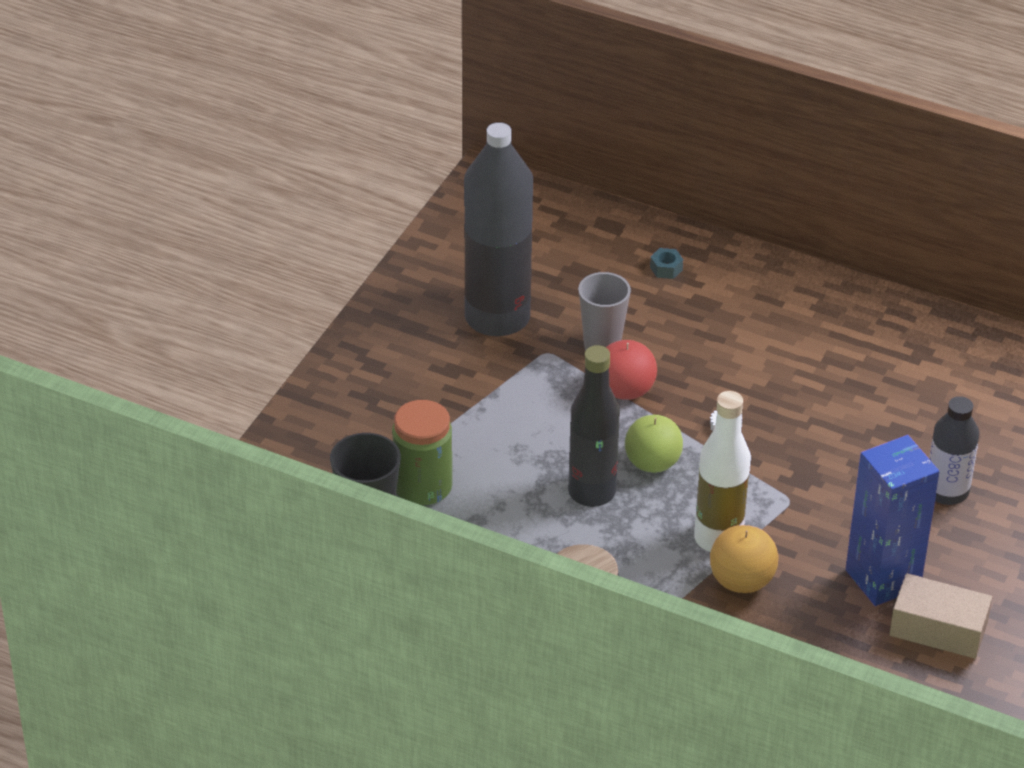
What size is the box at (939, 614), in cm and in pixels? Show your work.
True span: about 10.8 cm
Edge pixels: (896, 603), (985, 627)
Span in pixels = sqrt((985 - 896)^2 + (627 - 603)^2) = 92 px
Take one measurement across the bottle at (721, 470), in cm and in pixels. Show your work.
True span: about 6.0 cm
Edge pixels: (699, 469), (748, 473)
Span in pixels = sqrt((748 - 699)^2 + (473 - 469)^2) = 49 px
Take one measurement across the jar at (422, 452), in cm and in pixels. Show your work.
True span: about 6.3 cm
Edge pixels: (400, 452), (451, 452)
Span in pixels = 451 - 400 = 51 px
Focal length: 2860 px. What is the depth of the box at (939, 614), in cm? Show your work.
Distance from the camera = focal length * true span / span in pixels = 2860 * 10.8 / 92 = 335.7 cm
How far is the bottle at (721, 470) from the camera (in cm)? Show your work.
Distance from the camera = focal length * true span / span in pixels = 2860 * 6.0 / 49 = 350.2 cm
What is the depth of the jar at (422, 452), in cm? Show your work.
Distance from the camera = focal length * true span / span in pixels = 2860 * 6.3 / 51 = 353.3 cm
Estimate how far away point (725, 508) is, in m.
3.448
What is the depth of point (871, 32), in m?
5.862
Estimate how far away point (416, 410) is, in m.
3.505
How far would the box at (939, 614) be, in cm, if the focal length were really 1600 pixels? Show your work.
Distance from the camera = focal length * true span / span in pixels = 1600 * 10.8 / 92 = 187.8 cm
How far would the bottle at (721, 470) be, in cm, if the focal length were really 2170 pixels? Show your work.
Distance from the camera = focal length * true span / span in pixels = 2170 * 6.0 / 49 = 265.7 cm
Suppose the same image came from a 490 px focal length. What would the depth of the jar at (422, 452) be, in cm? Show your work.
Distance from the camera = focal length * true span / span in pixels = 490 * 6.3 / 51 = 60.5 cm
